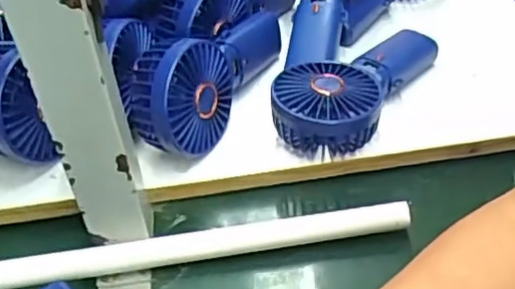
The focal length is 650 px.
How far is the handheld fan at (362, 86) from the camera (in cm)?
56.3
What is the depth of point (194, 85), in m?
0.512
